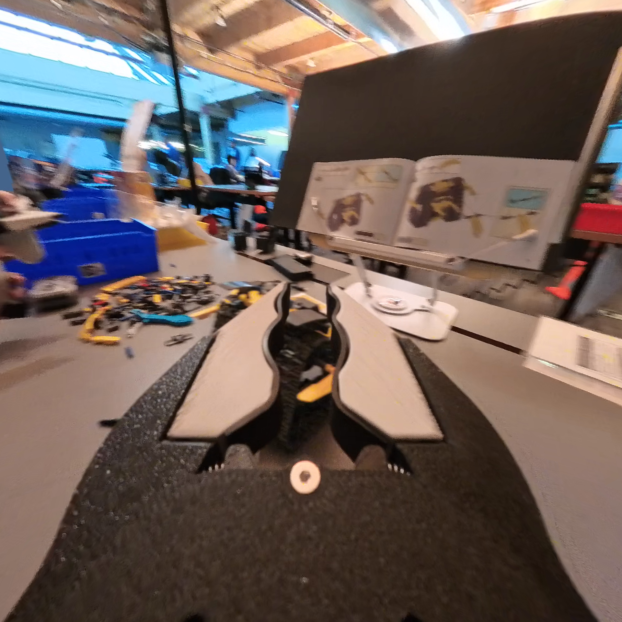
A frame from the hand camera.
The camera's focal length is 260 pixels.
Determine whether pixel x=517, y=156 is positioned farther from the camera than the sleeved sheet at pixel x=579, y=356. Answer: no
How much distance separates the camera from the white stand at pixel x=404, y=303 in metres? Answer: 0.524m
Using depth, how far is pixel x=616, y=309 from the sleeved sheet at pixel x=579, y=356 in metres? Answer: 2.894m
